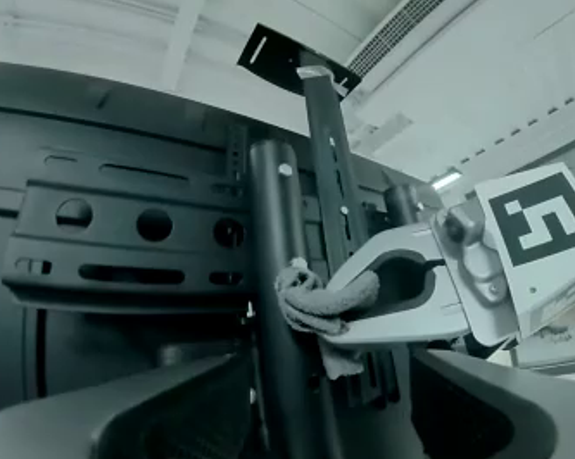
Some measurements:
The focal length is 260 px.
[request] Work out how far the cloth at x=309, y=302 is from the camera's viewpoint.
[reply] I'd say 15.7 centimetres.
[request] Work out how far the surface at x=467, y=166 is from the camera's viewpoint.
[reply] I'd say 296.6 centimetres.
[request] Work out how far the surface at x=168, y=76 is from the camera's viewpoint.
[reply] I'd say 147.0 centimetres.
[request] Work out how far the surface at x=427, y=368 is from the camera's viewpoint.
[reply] I'd say 7.2 centimetres.
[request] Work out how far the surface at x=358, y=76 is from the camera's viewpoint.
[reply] I'd say 52.3 centimetres.
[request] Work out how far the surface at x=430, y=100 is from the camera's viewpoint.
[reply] I'd say 154.3 centimetres.
